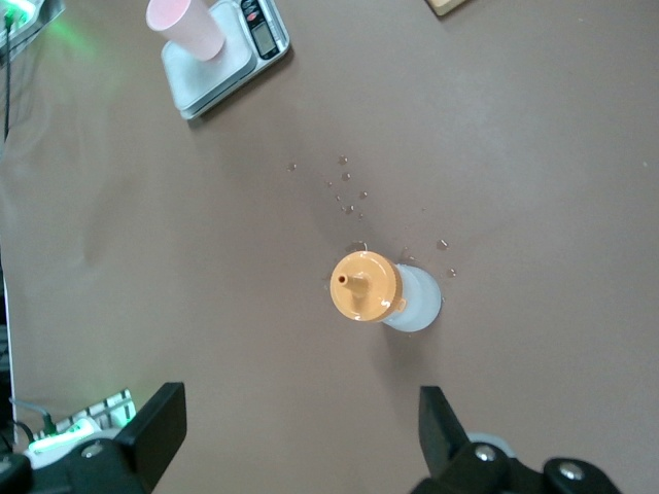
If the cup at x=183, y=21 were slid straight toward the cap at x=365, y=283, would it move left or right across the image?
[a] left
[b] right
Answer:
b
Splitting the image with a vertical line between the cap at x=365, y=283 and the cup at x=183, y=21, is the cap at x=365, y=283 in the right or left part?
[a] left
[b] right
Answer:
b
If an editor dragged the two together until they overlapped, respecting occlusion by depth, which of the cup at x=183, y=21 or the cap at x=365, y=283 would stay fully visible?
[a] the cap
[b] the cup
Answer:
a
